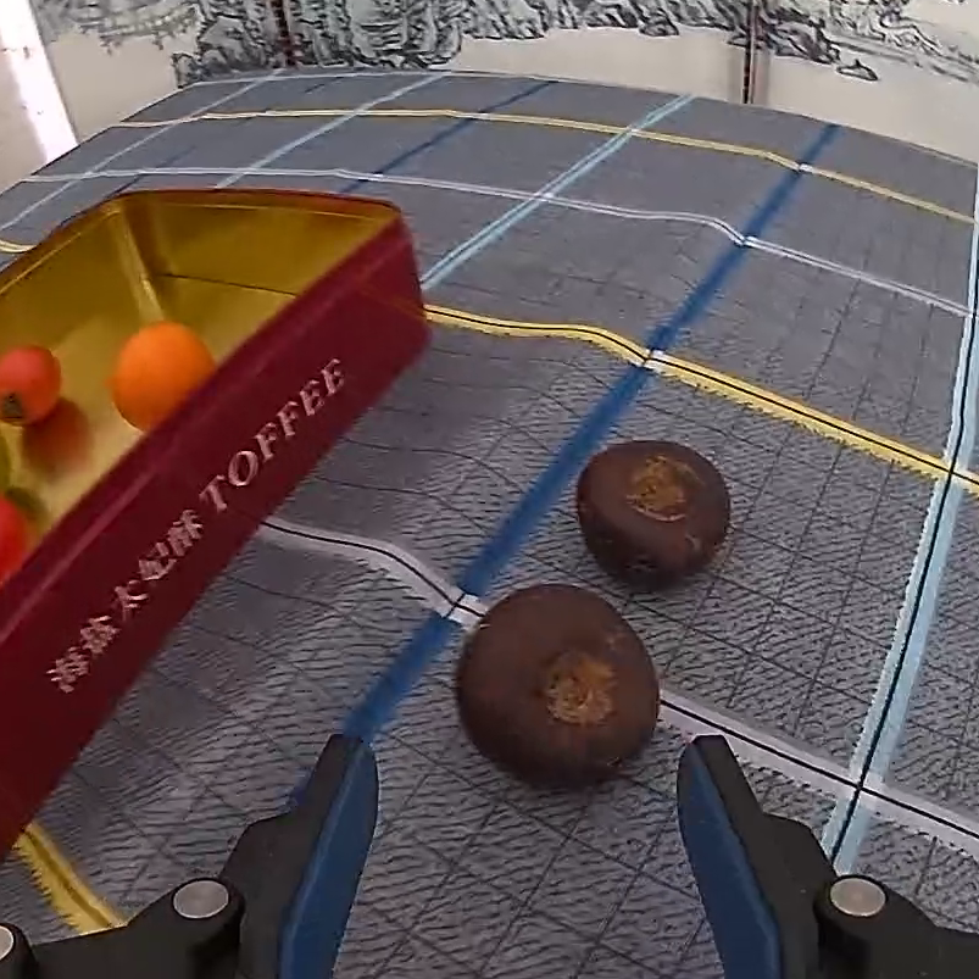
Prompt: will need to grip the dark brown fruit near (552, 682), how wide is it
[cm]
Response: 3.8 cm.

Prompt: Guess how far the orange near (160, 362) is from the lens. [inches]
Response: 8.5 in.

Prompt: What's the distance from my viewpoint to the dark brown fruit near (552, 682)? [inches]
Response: 5.4 in.

